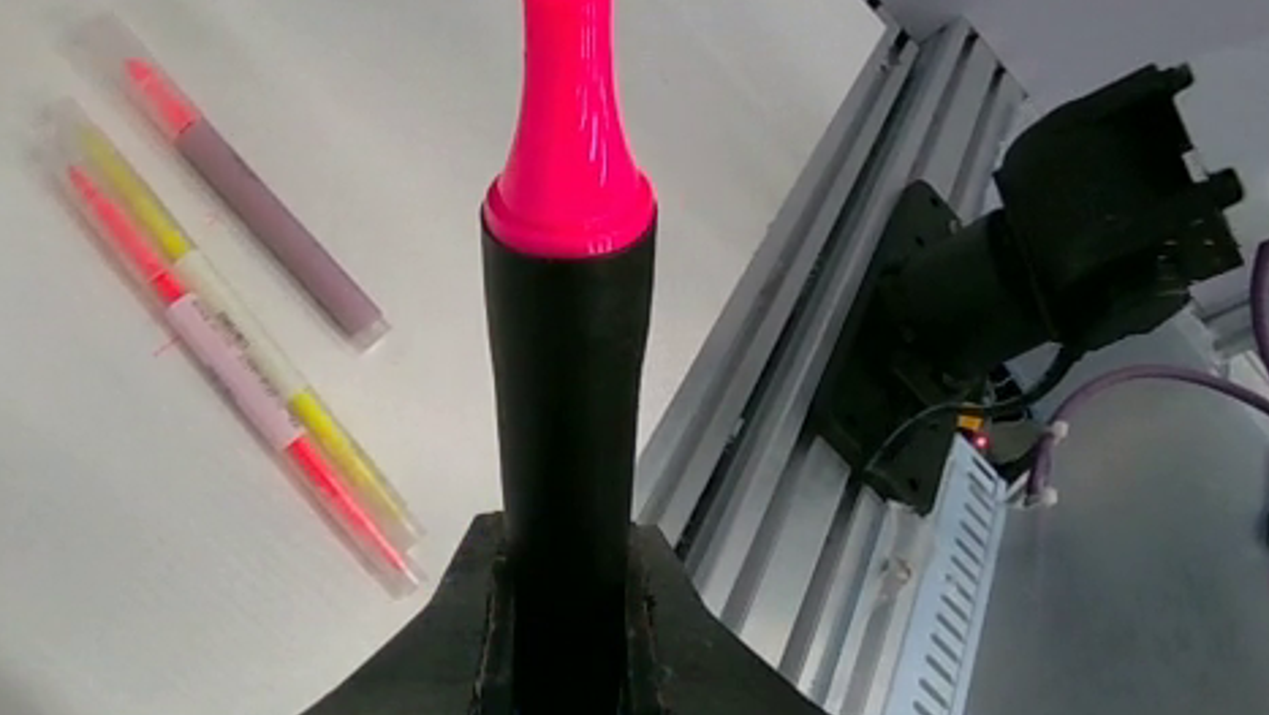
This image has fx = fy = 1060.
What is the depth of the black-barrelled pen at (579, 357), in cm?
10.0
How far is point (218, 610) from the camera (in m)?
0.262
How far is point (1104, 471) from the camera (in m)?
0.578
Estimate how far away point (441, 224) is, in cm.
35.7
